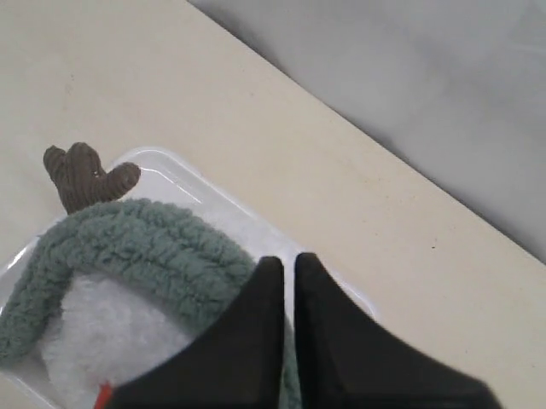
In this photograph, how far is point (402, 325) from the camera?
0.367 m

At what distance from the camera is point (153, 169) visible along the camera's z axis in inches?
14.58

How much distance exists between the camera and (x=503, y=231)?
44.1 cm

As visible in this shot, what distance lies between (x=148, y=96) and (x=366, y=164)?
8.84 inches

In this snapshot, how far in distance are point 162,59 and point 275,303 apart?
38.1 centimetres

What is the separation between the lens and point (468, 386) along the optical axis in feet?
0.177

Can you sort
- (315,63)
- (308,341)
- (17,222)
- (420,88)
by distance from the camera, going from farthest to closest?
1. (315,63)
2. (420,88)
3. (17,222)
4. (308,341)

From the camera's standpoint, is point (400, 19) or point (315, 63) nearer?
point (400, 19)

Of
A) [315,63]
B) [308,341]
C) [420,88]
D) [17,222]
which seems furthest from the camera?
[315,63]

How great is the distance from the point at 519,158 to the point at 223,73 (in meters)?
0.286

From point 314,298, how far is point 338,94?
1.226 ft

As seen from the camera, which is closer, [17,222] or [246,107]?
[17,222]

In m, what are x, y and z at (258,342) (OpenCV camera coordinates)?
(-0.002, 0.027, 0.072)

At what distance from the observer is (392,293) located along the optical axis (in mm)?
378

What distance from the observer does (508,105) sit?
331 mm

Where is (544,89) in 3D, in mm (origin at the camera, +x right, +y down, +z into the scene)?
(195, -70, 304)

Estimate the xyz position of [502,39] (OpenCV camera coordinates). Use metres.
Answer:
(0.160, -0.102, 0.295)

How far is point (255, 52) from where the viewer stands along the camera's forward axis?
0.453 meters

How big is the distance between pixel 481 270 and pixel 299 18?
0.977ft

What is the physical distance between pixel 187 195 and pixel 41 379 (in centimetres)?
16.9

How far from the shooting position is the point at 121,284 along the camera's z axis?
0.154m

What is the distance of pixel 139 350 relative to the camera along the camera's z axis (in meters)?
0.151
